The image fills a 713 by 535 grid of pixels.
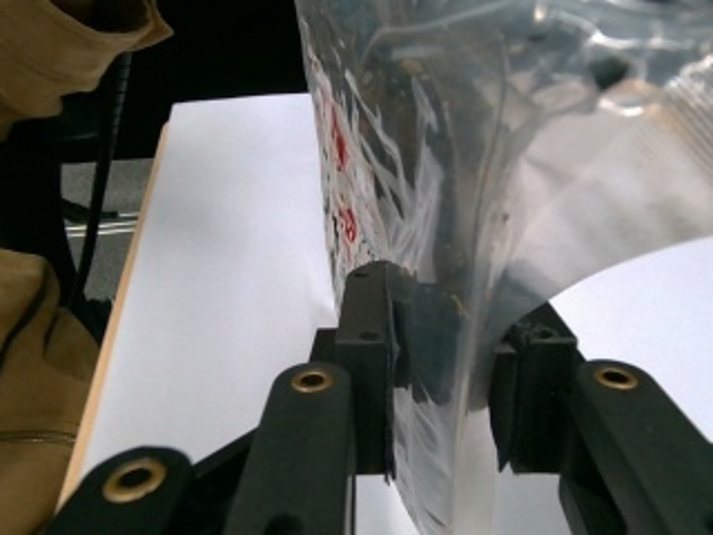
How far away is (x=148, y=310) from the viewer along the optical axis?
339 millimetres

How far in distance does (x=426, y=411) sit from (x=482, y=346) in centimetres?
2.0

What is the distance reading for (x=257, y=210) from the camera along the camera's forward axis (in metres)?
0.408

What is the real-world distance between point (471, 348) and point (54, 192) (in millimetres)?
531

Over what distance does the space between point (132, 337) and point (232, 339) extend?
66 millimetres

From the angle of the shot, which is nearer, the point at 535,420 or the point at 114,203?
the point at 535,420

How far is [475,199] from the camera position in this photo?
0.232ft

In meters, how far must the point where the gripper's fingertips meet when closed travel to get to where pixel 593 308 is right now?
0.254

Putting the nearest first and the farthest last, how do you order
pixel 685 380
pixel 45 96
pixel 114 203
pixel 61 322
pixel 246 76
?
pixel 685 380 < pixel 45 96 < pixel 61 322 < pixel 246 76 < pixel 114 203

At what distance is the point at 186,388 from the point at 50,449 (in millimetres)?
83

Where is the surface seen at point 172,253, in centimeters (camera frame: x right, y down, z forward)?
(-13.9, -1.1, 37.8)

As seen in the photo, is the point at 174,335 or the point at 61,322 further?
the point at 61,322

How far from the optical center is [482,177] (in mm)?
69

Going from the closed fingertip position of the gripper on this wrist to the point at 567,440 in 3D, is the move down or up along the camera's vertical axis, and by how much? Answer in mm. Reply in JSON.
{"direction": "down", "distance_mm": 18}

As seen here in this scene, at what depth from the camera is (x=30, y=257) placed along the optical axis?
378 millimetres

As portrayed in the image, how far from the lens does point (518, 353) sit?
76 millimetres

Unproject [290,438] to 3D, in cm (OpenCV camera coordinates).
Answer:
(-0.8, 2.1, 6.0)

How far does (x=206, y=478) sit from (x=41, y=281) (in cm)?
35.6

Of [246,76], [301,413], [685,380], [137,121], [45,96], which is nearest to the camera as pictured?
[301,413]

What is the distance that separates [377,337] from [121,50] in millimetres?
310

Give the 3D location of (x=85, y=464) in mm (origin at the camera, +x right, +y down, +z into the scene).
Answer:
(-144, 105, 266)

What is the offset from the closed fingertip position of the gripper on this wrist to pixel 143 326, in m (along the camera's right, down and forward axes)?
(-0.157, 0.030, 0.219)

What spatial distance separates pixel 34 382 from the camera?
31.9 centimetres

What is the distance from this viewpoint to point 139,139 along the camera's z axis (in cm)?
141.2

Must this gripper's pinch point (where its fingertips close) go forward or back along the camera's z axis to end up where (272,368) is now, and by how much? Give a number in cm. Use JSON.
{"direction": "forward", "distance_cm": 18.9}

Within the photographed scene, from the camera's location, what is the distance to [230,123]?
1.663 feet

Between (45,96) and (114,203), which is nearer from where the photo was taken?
(45,96)
